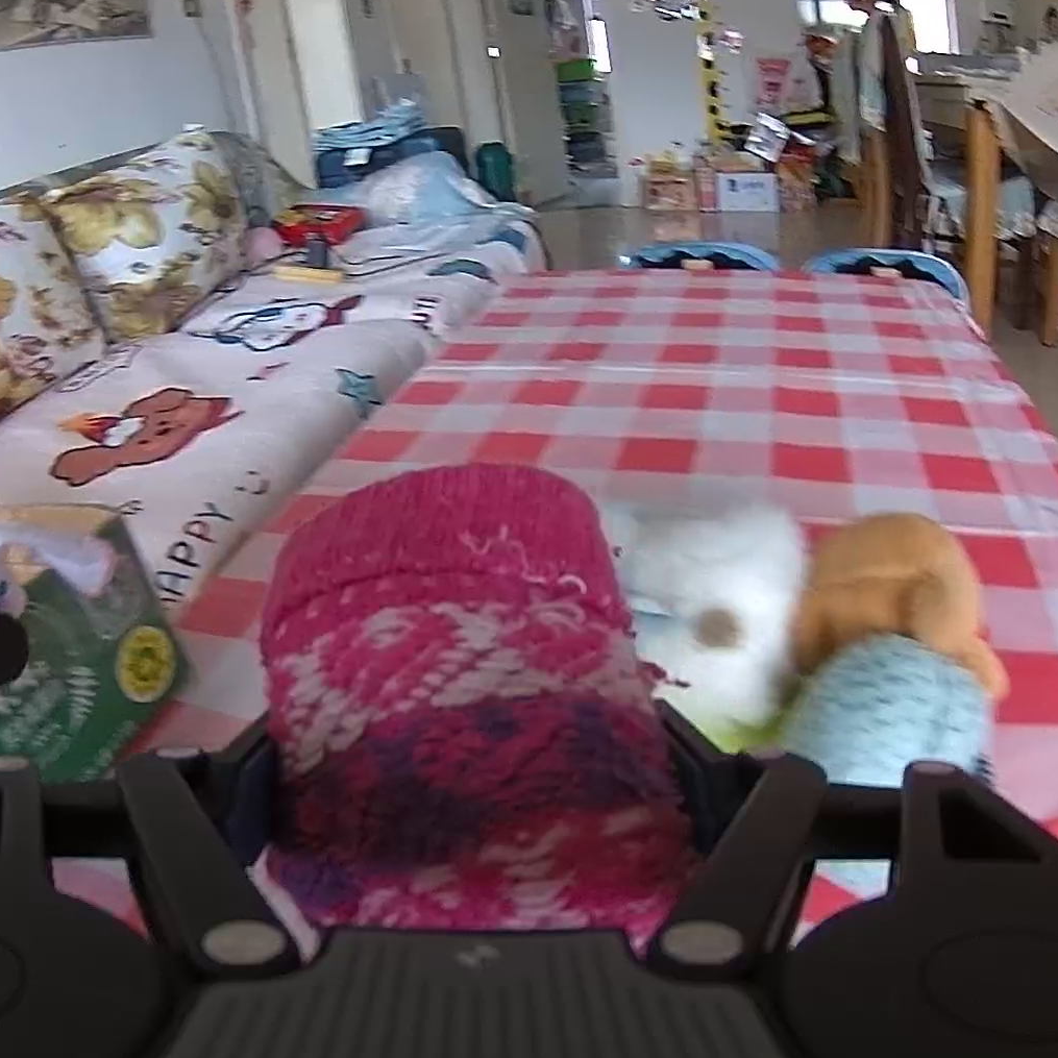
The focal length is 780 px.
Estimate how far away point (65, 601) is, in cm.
29.2
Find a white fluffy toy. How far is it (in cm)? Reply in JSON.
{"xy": [711, 604], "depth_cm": 24.4}
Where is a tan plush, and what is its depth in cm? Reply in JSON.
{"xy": [886, 585], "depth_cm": 23.2}
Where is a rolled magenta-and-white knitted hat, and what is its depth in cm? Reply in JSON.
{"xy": [458, 677], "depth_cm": 10.4}
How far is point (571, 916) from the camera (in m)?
0.090
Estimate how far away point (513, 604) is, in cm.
11.2
